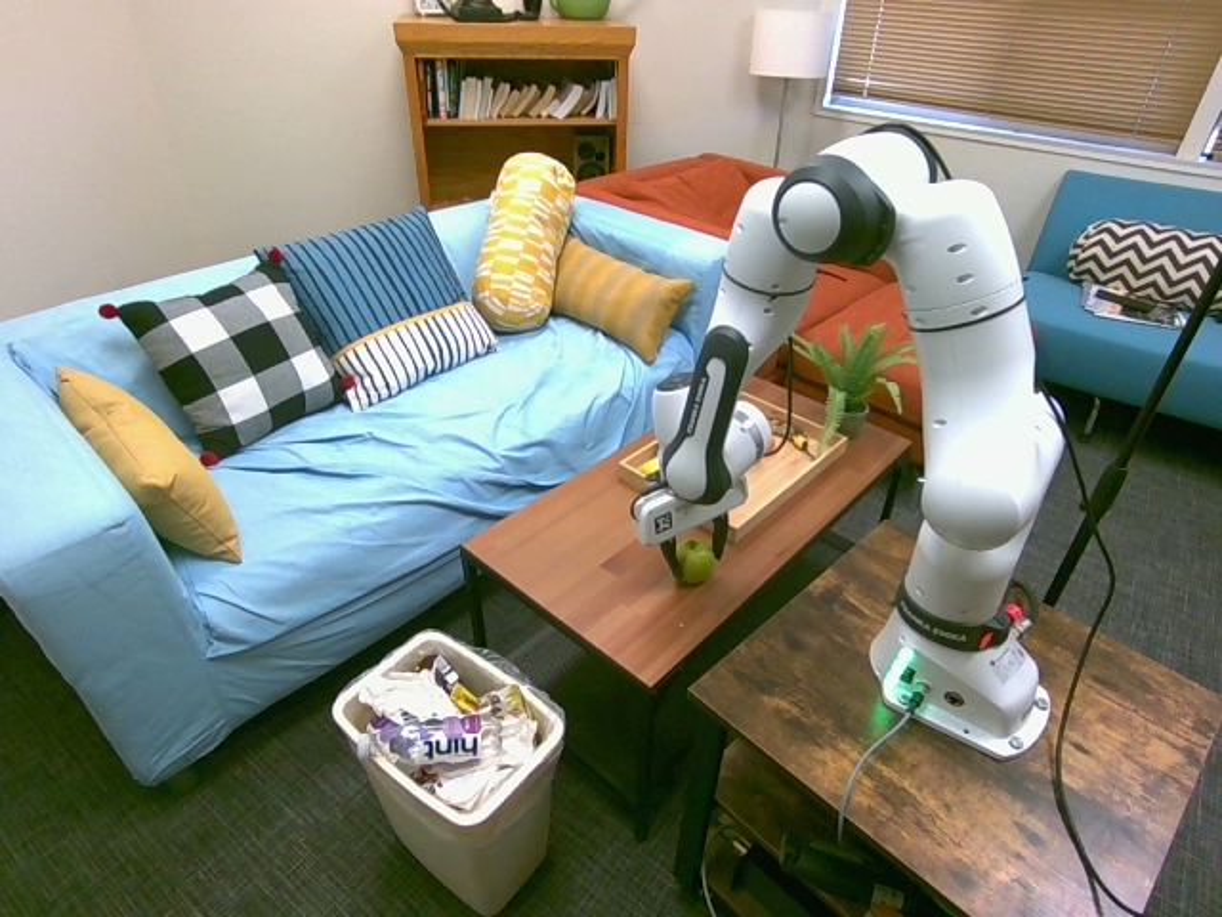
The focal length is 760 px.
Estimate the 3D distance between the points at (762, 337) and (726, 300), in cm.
6.3
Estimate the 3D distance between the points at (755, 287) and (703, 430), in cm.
19.0
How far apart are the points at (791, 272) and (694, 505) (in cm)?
43.8
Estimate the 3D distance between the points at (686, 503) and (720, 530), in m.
0.10
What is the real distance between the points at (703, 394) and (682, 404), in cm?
12.7
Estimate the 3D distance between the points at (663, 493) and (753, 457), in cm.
18.0
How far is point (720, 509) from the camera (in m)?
1.22
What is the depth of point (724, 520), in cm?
124.1
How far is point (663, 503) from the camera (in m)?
1.16
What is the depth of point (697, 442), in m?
0.98
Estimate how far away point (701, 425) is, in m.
0.96
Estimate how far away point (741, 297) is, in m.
0.90
